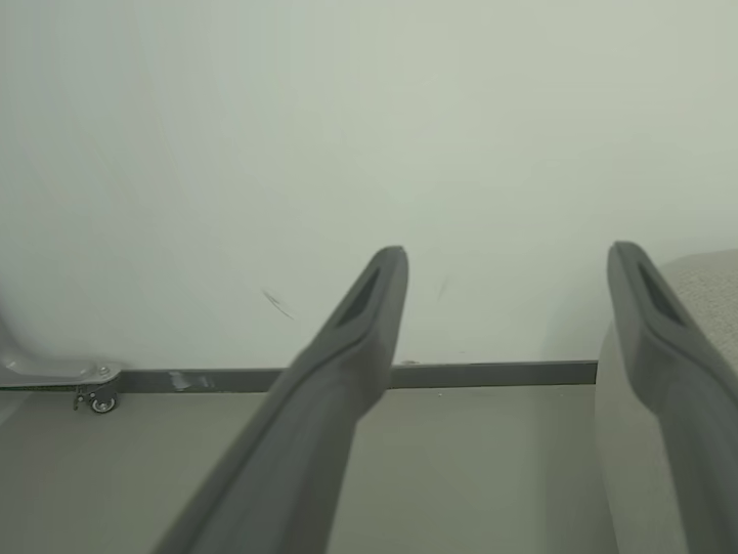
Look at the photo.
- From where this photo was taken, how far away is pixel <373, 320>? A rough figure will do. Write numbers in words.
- Nine centimetres.
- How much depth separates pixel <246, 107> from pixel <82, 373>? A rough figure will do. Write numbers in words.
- Twenty-five centimetres.
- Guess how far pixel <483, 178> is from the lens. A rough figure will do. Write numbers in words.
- Sixty-seven centimetres.
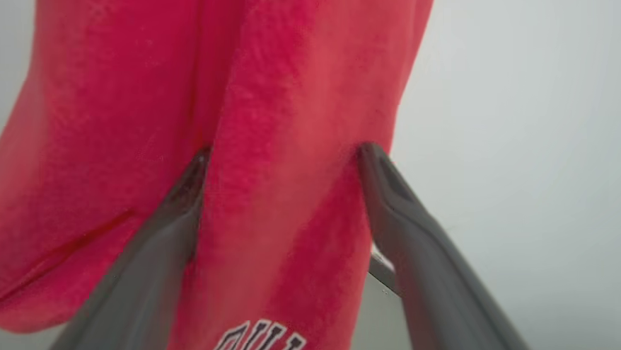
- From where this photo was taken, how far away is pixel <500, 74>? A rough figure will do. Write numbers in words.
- Fifty-nine centimetres.
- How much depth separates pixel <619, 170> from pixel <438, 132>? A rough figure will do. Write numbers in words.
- Thirteen centimetres.
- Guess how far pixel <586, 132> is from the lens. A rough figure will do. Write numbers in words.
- Fifty-five centimetres.
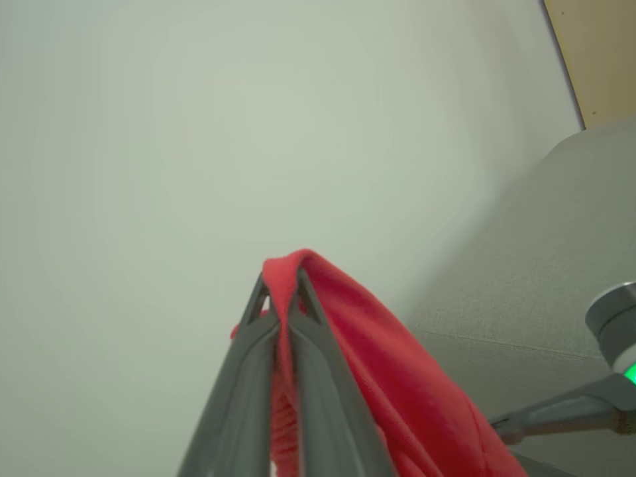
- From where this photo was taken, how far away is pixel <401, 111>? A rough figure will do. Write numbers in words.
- Ninety-seven centimetres.
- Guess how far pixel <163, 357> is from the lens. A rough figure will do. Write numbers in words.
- Sixty centimetres.
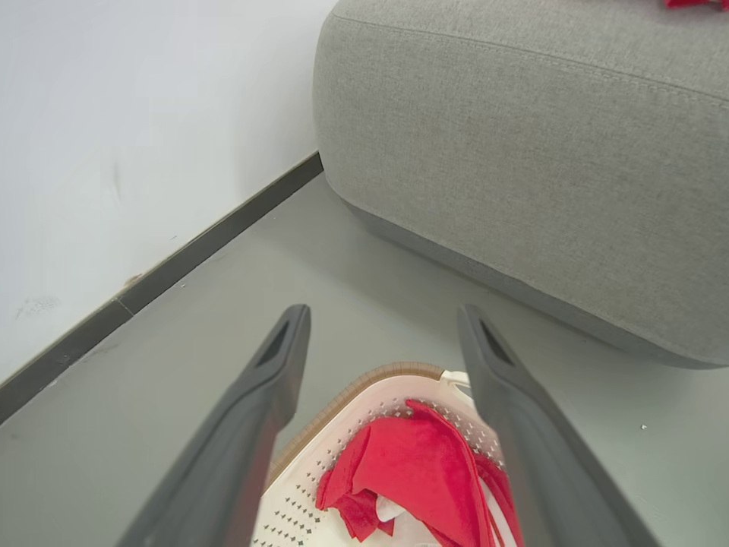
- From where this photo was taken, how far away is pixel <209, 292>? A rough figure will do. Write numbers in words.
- Sixty-three centimetres.
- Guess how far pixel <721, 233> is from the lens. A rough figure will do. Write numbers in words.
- Twenty-five centimetres.
